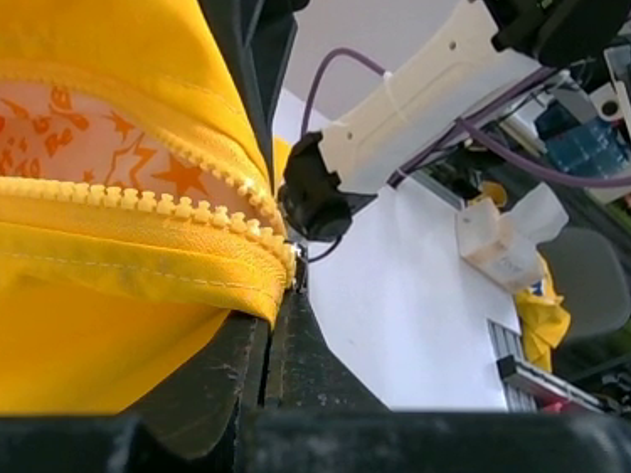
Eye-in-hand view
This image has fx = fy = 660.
How far away does the point at (423, 36) sit from the point where this was shot in cm? 86cm
Does the point at (243, 393) fall at a range of less than 6cm from the camera? Return a boolean. false
Assess if the point at (302, 231) is at a larger distance from the camera than the point at (103, 39). Return a boolean. true
How much further from the lens than the point at (231, 386) is the point at (14, 0) in cm? 6cm
Estimate the real-world distance between the point at (103, 39) and the point at (14, 0). I need it in cm. 2cm
What depth would a depth sensor at the camera report for the point at (74, 152) in cm? 17cm
Tell me the distance between the point at (231, 386) and the point at (74, 152). I need it in cm. 10cm
